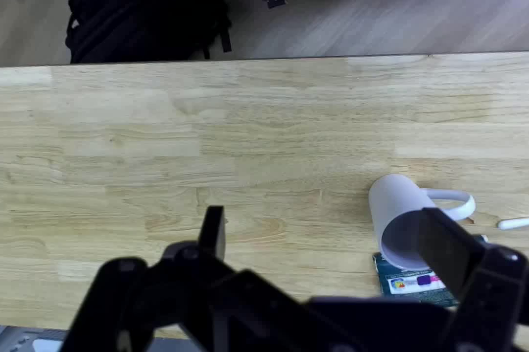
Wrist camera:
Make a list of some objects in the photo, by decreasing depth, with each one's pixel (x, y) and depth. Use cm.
1. black backpack: [98, 31], 74.2 cm
2. dark green package: [423, 286], 54.8 cm

